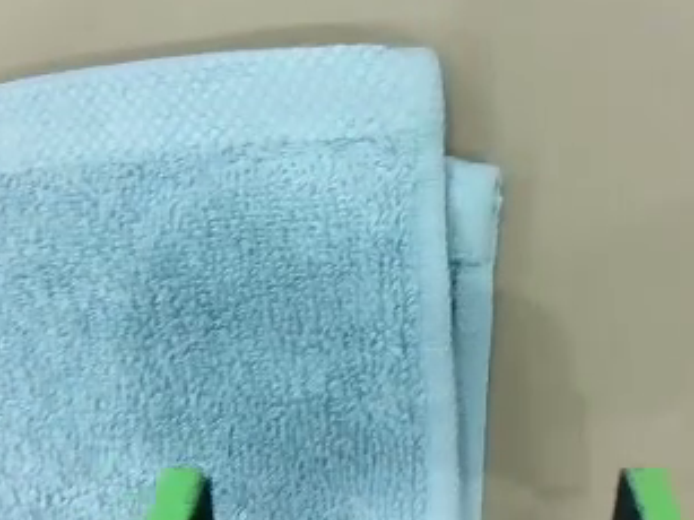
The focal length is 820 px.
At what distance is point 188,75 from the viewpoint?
15.1 centimetres

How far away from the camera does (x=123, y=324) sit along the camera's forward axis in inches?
6.37

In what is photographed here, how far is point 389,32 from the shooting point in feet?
0.481

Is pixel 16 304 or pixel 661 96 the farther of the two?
pixel 16 304

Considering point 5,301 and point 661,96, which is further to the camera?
point 5,301

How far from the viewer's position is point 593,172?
0.146 meters

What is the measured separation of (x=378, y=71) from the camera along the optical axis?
14.6 centimetres

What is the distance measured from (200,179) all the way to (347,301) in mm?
36

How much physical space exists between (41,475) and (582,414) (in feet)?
0.388

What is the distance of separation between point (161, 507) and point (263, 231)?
5.6 centimetres

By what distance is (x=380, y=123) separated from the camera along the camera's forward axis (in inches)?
5.82

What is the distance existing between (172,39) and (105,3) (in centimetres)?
1.7

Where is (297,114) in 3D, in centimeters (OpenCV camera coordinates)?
(-0.9, -2.7, 15.0)

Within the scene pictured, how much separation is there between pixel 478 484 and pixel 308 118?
8.0 centimetres

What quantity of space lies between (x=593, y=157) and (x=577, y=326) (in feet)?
0.107

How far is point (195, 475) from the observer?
13.2cm

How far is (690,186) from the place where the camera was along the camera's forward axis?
0.473 feet

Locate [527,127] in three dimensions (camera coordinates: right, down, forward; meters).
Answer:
(0.033, -0.024, 0.146)

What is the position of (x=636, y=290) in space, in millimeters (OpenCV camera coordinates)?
(55, 6, 149)

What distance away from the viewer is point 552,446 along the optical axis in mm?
157
